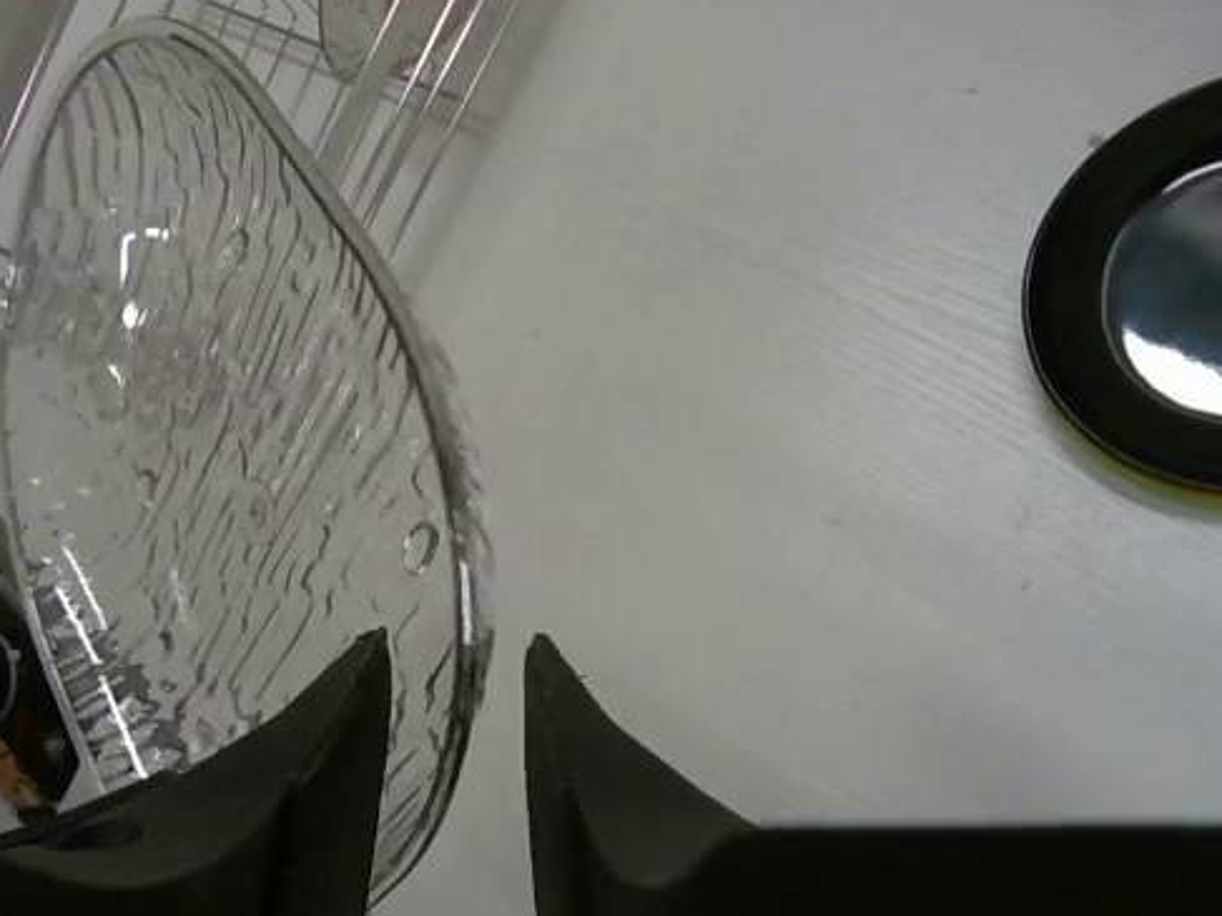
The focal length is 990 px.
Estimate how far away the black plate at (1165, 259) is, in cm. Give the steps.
Actual span ≈ 13.3 cm
Edges: (1163, 106), (1163, 475)
Apparent span = 475 − 106 = 369 px
Depth = focal length × actual span ÷ apparent span = 990 × 13.3 ÷ 369 = 35.7 cm
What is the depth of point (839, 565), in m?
0.42
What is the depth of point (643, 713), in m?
0.46
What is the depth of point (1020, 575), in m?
0.39
